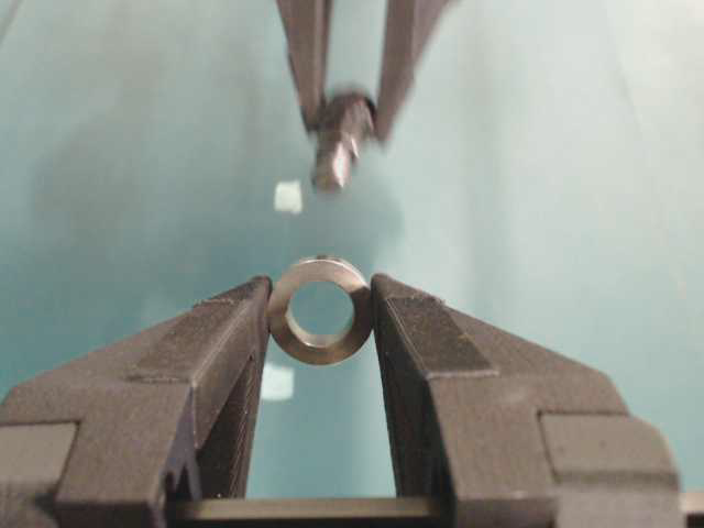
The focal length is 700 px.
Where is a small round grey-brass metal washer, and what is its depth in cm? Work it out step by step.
Position in the image: (316, 349)
Edge pixels: (320, 256), (320, 364)
Size in the image = 364 − 256 = 108 px
Physical size ≈ 2.5 cm
Depth = focal length × physical size ÷ size in the image = 700 × 2.5 ÷ 108 = 16.2 cm
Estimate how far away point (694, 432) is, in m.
0.271
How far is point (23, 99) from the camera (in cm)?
31.1
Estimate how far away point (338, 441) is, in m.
0.244
